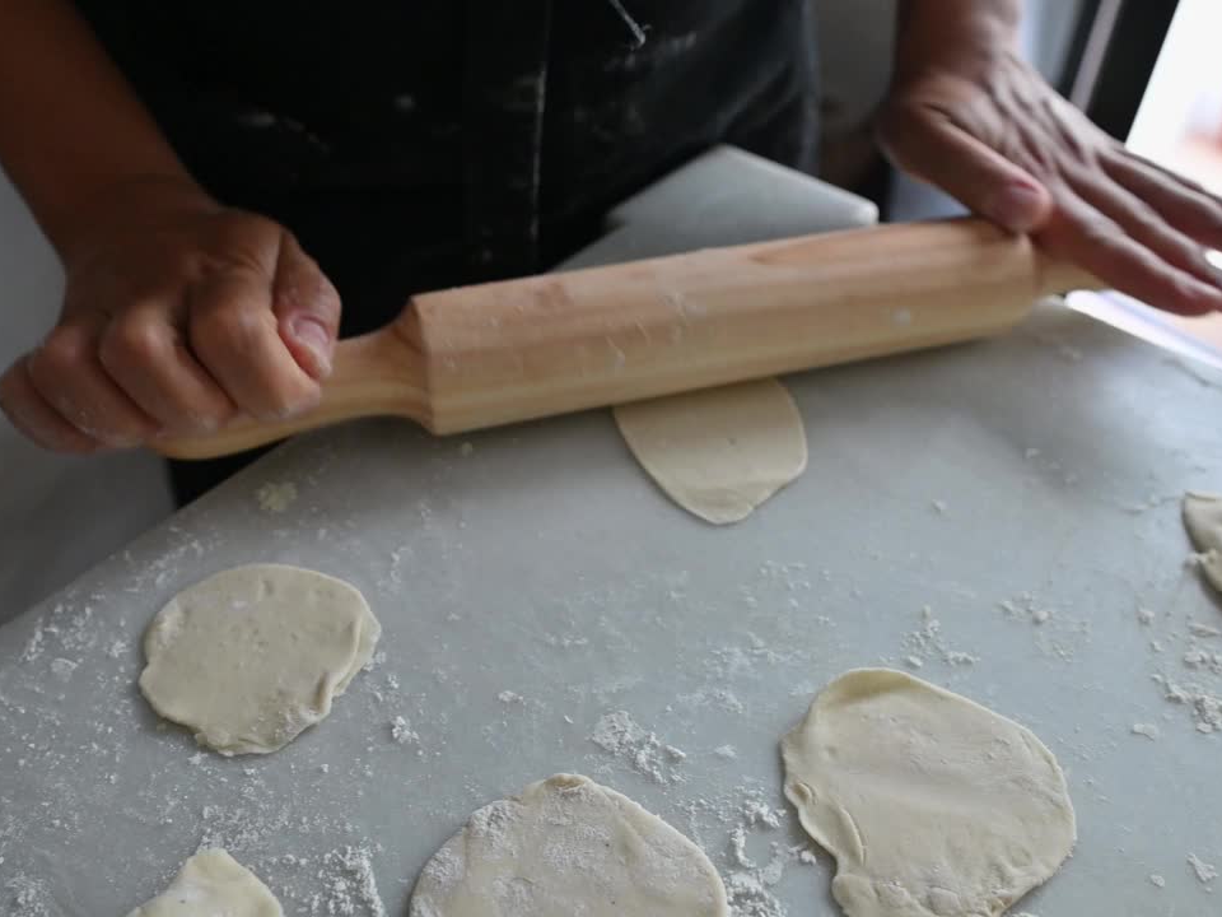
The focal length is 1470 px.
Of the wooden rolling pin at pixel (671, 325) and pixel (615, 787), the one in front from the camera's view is pixel (615, 787).
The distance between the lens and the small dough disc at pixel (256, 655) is 45 cm.
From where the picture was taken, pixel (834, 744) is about 43 cm away.
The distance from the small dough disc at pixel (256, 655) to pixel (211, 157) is 21 cm.
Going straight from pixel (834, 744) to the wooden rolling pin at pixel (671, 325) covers 16 cm.
